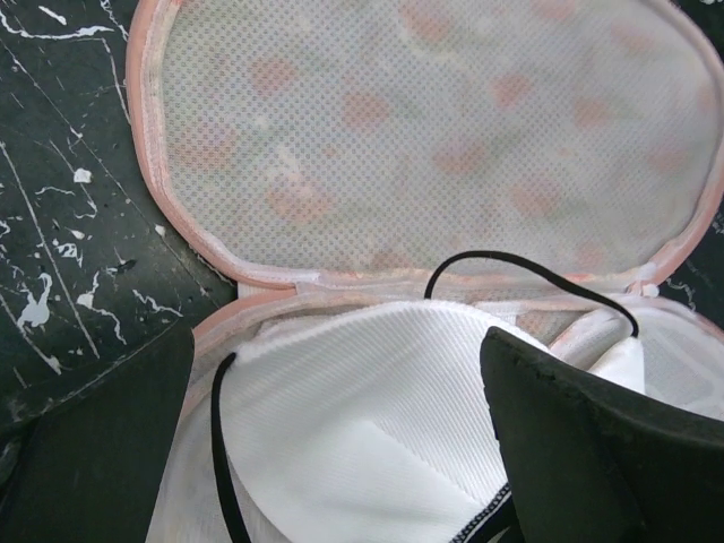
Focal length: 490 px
From this vantage point, how far off is pixel column 97, row 24? Roughly is fine. about 19 cm
From this vantage point, how far off is pixel column 398, row 236? Roughly is fine. about 23 cm
From this vantage point, how far off is pixel column 0, row 166? Roughly is fine. about 18 cm
From this vantage point, how far off is pixel column 166, row 514? Roughly is fine. about 19 cm
From this vantage point, how far off is pixel column 576, row 506? Roughly is fine. about 9 cm
From this vantage point, how far off is pixel column 549, row 101? Roughly is fine. about 26 cm
